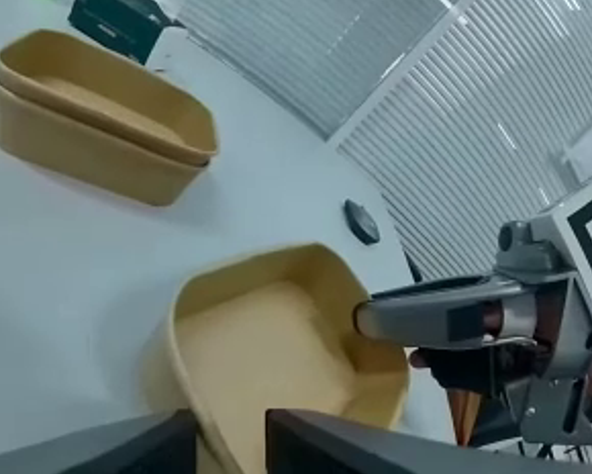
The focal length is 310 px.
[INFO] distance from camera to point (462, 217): 96.8 cm.
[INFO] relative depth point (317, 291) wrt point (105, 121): 5.9 cm.
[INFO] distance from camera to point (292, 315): 19.6 cm.
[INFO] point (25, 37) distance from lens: 15.0 cm.
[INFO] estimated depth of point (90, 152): 16.7 cm.
